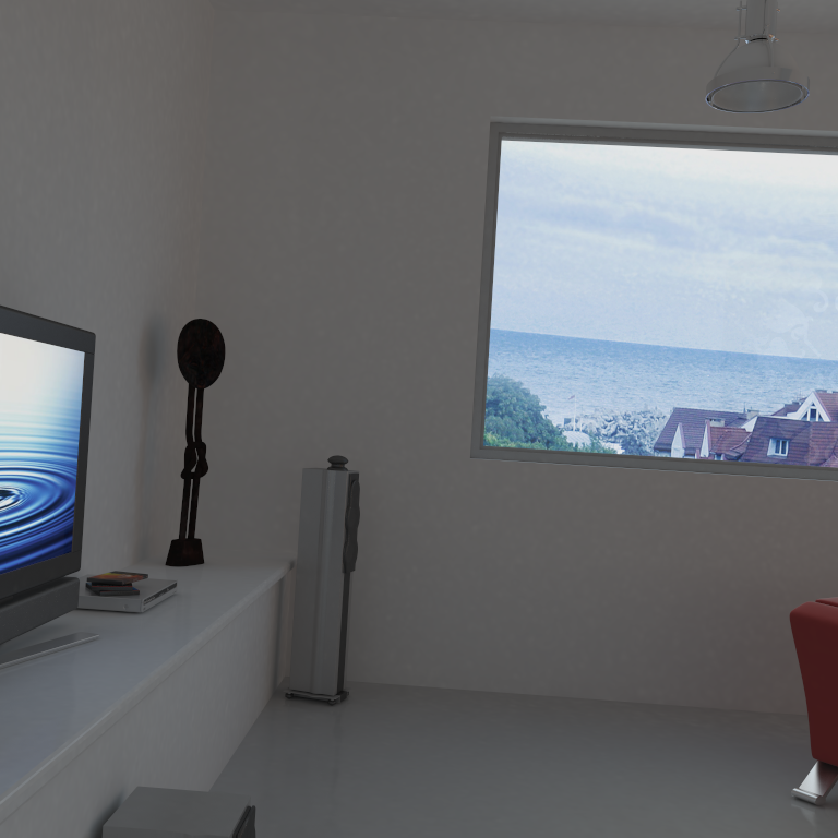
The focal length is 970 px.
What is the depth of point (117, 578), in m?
3.413
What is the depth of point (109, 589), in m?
3.363
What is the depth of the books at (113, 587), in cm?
336.9
